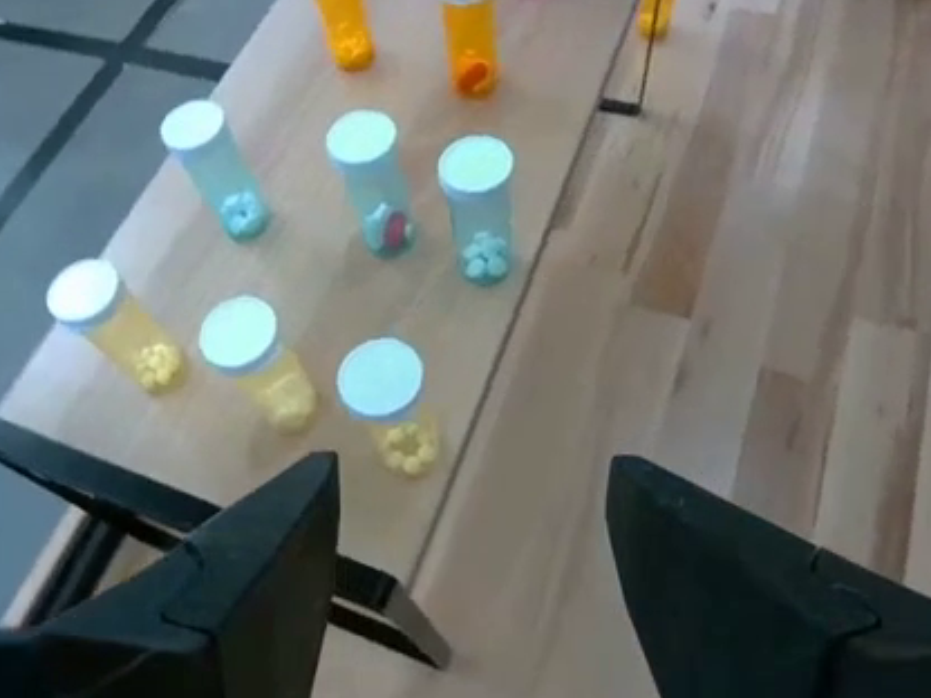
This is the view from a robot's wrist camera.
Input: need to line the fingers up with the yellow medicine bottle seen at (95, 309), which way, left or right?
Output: Left.
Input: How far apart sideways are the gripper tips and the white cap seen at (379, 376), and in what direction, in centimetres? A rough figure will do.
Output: Left: 2 centimeters.
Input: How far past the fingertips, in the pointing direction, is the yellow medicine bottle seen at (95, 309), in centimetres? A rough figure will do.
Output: About 14 centimeters.
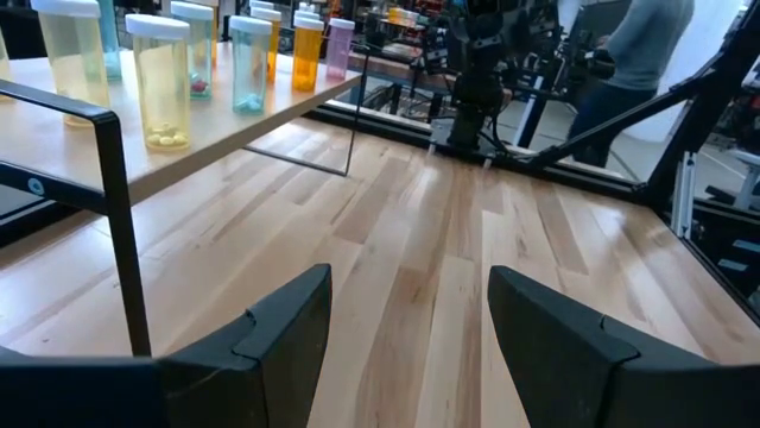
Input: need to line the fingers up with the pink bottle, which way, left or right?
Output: Left.
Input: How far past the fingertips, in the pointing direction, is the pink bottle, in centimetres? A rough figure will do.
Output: About 39 centimeters.
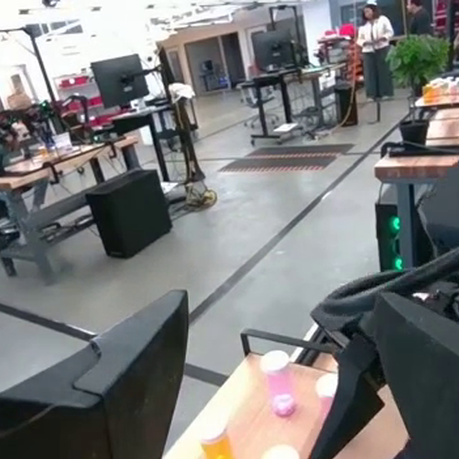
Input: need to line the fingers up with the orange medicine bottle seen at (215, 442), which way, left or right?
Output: Left.
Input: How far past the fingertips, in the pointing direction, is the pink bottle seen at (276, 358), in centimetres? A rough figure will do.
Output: About 25 centimeters.
